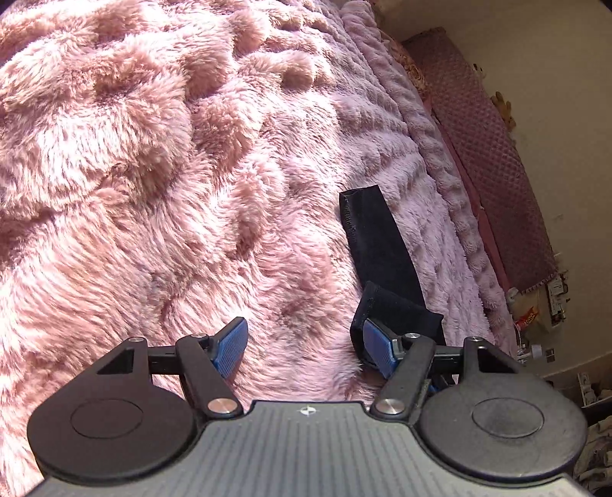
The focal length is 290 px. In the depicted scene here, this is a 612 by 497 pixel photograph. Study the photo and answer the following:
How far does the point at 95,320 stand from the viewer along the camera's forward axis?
95mm

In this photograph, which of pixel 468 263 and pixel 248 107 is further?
pixel 468 263

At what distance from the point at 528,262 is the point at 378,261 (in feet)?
6.676

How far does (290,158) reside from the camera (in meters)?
0.238

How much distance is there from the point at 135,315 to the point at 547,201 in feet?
8.273

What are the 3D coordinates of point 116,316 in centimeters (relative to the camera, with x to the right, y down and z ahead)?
(-8.3, 2.6, 10.5)

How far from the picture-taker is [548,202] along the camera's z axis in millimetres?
1617

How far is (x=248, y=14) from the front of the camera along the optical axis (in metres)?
0.226

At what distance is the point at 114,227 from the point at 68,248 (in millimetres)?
27

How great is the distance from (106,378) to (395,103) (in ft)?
2.886

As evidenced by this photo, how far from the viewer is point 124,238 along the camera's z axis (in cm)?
11.9

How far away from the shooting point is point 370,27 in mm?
846

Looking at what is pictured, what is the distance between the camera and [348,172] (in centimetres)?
29.8

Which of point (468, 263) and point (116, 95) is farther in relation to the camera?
point (468, 263)

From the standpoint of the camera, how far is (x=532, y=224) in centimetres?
155.8

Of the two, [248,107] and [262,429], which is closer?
[262,429]

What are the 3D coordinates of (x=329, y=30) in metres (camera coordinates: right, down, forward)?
(0.054, -0.498, 0.483)

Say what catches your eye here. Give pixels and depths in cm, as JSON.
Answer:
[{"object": "fluffy pink blanket", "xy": [152, 172], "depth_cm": 13.4}]
